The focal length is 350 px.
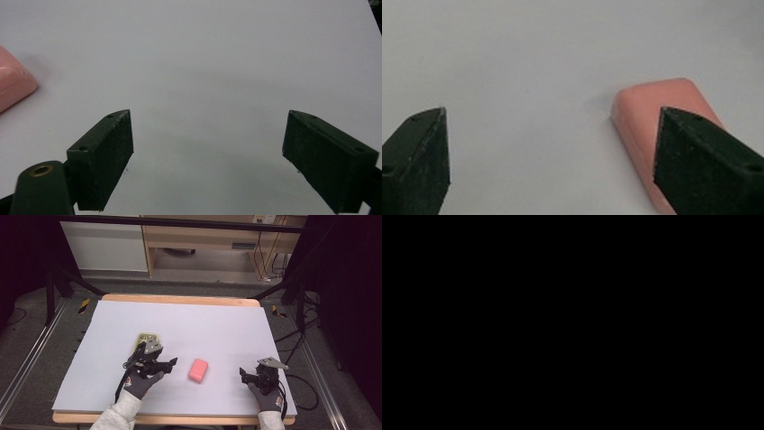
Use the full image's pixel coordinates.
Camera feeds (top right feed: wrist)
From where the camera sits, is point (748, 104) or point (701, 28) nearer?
point (748, 104)

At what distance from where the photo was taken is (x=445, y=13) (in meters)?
0.27

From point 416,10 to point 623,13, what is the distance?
6.78 inches

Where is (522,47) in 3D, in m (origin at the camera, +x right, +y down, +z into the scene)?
(-0.039, -0.045, 0.265)

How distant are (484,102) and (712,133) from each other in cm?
16.7

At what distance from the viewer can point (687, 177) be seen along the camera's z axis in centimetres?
9.1

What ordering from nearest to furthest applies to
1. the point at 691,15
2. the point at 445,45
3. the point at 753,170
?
1. the point at 753,170
2. the point at 445,45
3. the point at 691,15

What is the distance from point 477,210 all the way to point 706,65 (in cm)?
20.1

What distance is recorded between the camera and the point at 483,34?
10.49 inches

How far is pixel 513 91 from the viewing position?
239mm

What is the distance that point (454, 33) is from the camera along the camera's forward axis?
26.3 cm

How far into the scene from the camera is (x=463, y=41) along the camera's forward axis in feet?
0.85

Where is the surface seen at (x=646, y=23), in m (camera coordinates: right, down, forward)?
(0.059, -0.070, 0.305)

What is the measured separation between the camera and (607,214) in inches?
7.85

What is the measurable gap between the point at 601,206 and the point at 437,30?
17.8 centimetres

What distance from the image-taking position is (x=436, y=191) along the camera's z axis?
84mm

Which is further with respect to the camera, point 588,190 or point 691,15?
point 691,15
